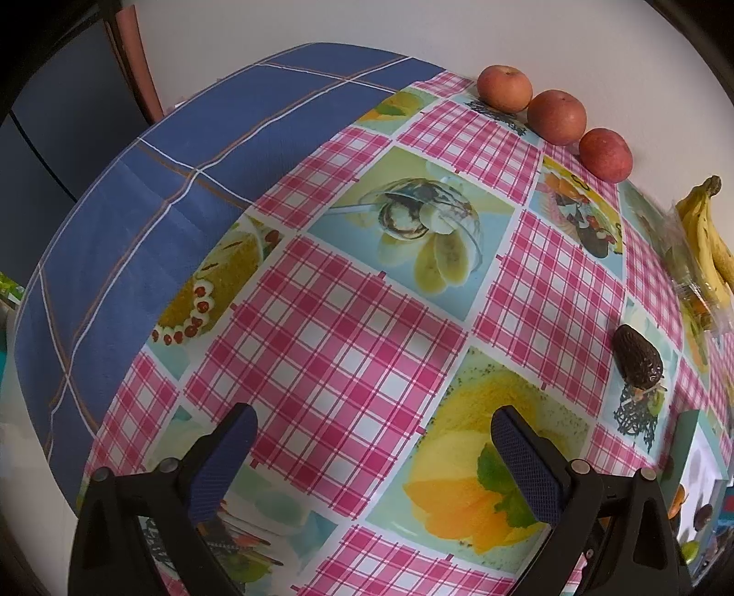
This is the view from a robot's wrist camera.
How far away from the viewer does the blue cloth at (151, 220) sit, in centimeters? Round it.
17 centimeters.

Quick check: how far is the spot at pixel (485, 200) from the spot at pixel (416, 508), in centimeters? Round it.
21 centimeters.

How much farther away does the spot at pixel (485, 200) sit than the spot at pixel (505, 434), in centimeters? Round it.
10 centimeters.

Tell me how far into the scene the spot at pixel (572, 261) sits, measured from the camera. In centimeters, please. Round it.
18 centimeters.

Let me know the depth of the spot at pixel (362, 511). In centimeters, please. Round it.
12 centimeters.

Straight-line distance, the blue cloth at (151, 220) to the spot at pixel (505, 434), in centimeters? Round it.
28 centimeters.

For this image, determine the depth of the spot at pixel (522, 322). In centimeters, please. Round it.
16 centimeters.

What's the z-distance of the spot at pixel (416, 508) from the camera, in centimeters? Round it.
13 centimeters.

